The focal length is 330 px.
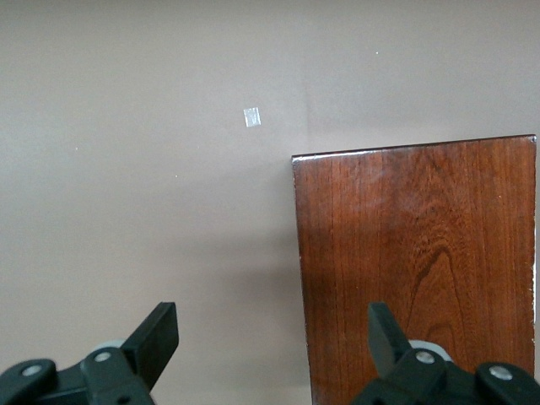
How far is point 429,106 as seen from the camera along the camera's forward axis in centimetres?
53.6

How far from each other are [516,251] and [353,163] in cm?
20.5

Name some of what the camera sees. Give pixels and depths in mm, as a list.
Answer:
- small pale scrap [251, 116]: 549 mm

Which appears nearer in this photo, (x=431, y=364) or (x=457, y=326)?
(x=431, y=364)

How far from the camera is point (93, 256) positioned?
1.941 ft

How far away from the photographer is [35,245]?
0.594 meters

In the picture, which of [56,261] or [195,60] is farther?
[56,261]

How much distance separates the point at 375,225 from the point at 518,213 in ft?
0.502

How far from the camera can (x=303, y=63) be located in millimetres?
536

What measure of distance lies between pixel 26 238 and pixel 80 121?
0.240 meters

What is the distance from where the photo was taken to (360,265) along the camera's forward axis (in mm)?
362

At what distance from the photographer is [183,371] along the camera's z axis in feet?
2.007

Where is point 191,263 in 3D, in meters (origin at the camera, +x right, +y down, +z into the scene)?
(-0.144, 0.103, 0.585)

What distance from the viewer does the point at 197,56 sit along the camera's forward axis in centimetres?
54.1

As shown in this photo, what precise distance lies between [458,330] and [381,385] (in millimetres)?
347

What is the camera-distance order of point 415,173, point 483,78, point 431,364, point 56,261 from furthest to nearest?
point 56,261, point 483,78, point 415,173, point 431,364

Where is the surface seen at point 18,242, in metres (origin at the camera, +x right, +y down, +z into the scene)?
(-0.467, 0.067, 0.595)

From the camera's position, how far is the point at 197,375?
24.08 inches
